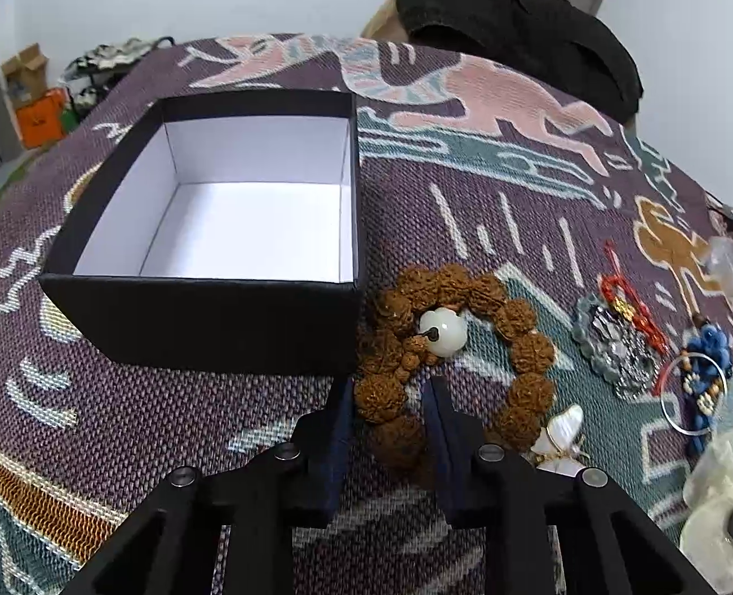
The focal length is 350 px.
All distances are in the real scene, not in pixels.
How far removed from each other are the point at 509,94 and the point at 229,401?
368mm

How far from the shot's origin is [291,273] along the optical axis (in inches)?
6.04

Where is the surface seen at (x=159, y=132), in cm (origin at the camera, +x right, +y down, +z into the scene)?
(-10.7, -8.4, 14.0)

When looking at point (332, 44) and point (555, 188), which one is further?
point (332, 44)

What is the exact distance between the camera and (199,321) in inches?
3.69

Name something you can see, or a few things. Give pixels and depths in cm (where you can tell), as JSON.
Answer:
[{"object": "open black box", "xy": [204, 311], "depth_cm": 8.9}, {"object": "wire hoop", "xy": [700, 384]}, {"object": "white bead", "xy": [443, 332], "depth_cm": 13.3}, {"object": "white butterfly brooch", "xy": [562, 435], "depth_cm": 12.1}, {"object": "brown knobbly bead bracelet", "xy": [519, 339]}]

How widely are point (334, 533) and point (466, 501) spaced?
59 mm

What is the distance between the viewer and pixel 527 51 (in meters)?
0.419

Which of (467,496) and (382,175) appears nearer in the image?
(467,496)

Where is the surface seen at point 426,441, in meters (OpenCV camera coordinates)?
(0.021, 0.051, 0.114)

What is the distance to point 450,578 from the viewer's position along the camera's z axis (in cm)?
9.2

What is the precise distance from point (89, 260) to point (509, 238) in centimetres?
21.0

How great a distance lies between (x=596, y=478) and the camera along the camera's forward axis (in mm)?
60

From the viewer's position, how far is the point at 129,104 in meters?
0.231

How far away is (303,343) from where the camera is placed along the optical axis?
106 millimetres

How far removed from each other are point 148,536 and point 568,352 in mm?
183

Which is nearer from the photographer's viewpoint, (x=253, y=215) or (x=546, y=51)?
(x=253, y=215)

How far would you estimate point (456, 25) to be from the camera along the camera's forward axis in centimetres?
37.8
